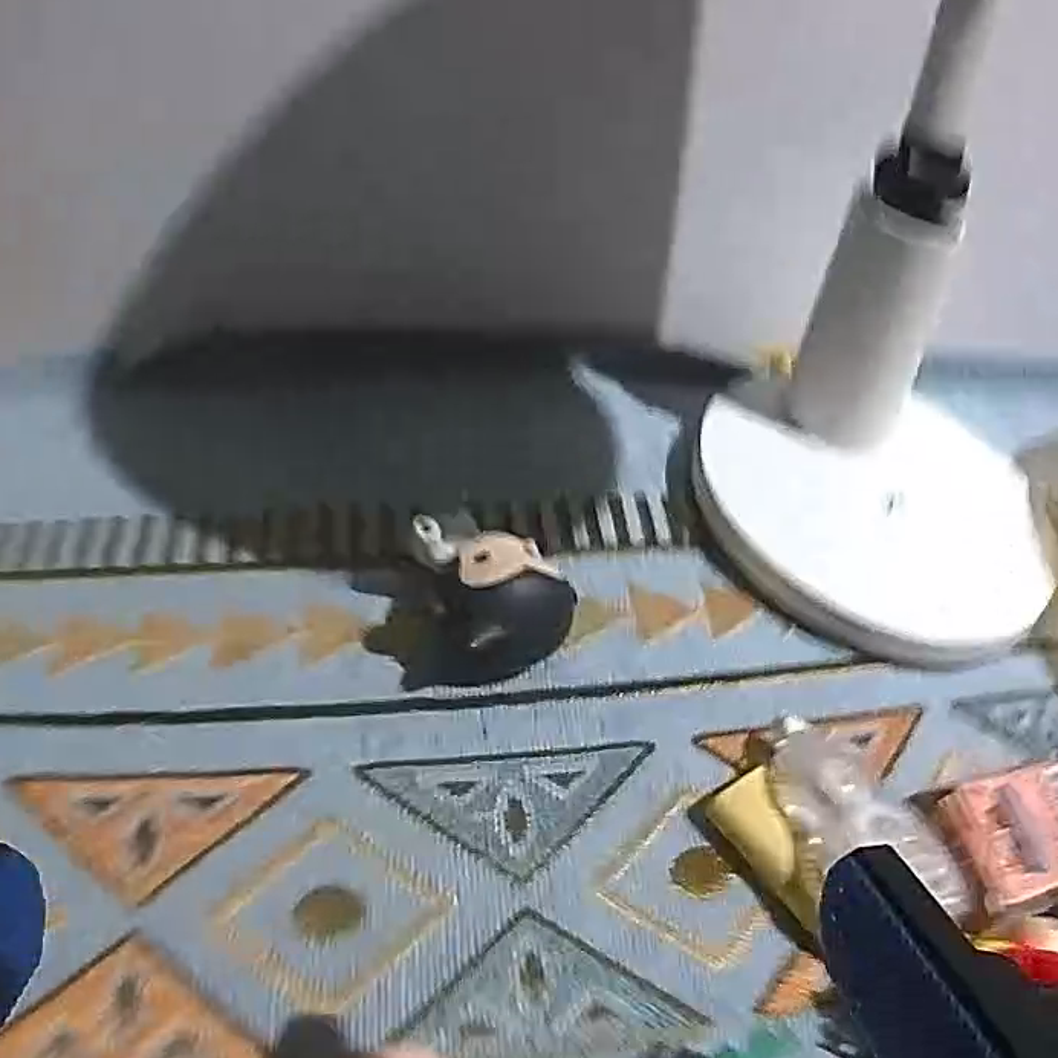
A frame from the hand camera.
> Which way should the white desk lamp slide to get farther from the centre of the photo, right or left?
Right
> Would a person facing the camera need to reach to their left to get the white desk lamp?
Yes
